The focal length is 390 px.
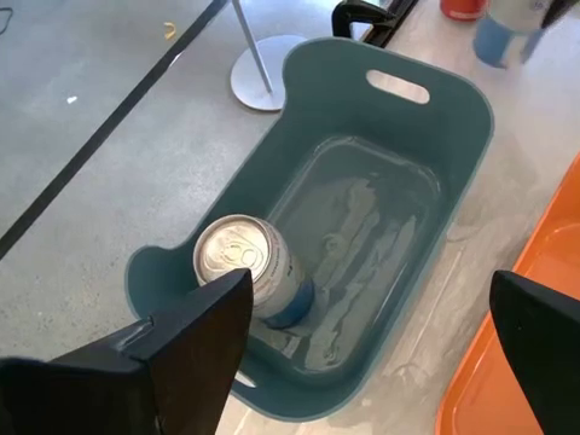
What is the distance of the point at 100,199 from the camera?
4.857 feet

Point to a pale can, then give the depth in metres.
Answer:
(228,245), 0.269 metres

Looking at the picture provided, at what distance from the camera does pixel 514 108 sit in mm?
399

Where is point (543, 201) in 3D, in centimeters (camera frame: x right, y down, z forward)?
(24.2, -1.6, 35.3)

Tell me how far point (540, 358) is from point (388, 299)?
27.5 centimetres

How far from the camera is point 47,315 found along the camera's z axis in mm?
1329

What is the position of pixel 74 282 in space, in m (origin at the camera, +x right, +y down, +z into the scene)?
(-0.714, 0.216, 1.361)

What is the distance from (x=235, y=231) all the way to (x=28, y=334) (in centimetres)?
136.6

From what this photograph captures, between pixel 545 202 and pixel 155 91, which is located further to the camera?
pixel 155 91

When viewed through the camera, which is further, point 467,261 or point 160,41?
point 160,41

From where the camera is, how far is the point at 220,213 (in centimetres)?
35.1

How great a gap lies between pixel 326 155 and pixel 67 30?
201.0 cm

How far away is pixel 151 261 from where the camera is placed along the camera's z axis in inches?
11.95

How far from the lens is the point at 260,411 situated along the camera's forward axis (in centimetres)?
22.1

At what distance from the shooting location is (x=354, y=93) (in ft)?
1.217

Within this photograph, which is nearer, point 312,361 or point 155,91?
point 312,361

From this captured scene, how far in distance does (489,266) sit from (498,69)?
234 millimetres

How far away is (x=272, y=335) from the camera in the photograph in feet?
1.173
